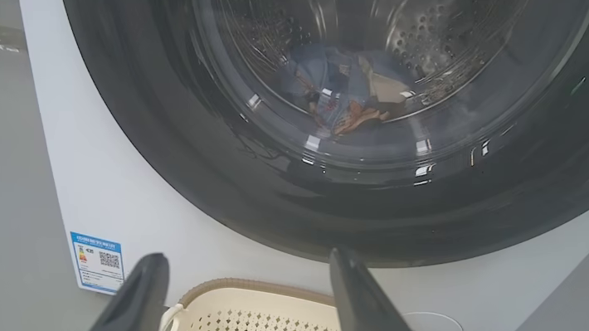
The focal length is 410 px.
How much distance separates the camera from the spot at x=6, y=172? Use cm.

Around 66.1 cm.

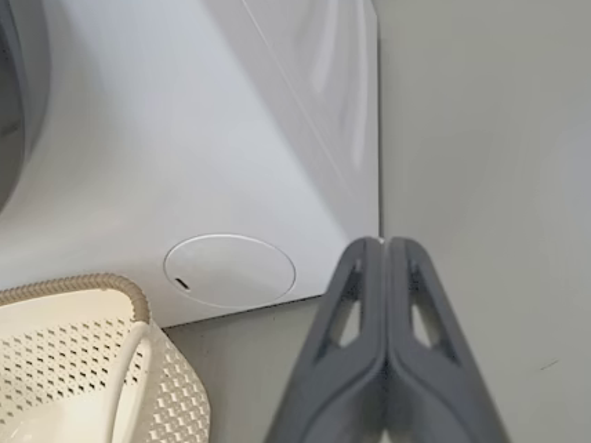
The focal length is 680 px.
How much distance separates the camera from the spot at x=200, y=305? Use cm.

Around 59.3 cm.

